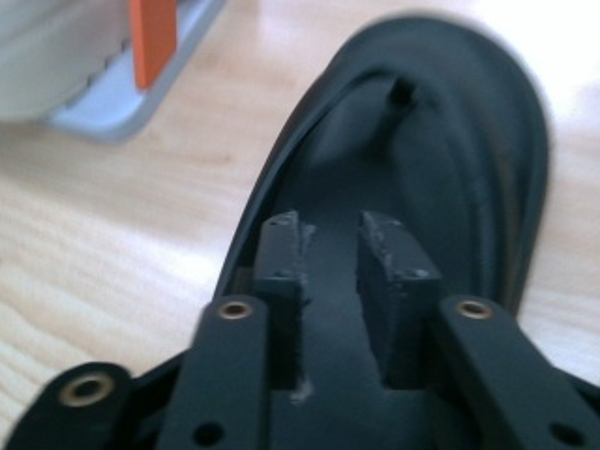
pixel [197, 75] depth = 246 millimetres
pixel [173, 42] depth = 234 millimetres
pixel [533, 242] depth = 165 millimetres
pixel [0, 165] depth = 235 millimetres
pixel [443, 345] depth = 68 millimetres
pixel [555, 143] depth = 196 millimetres
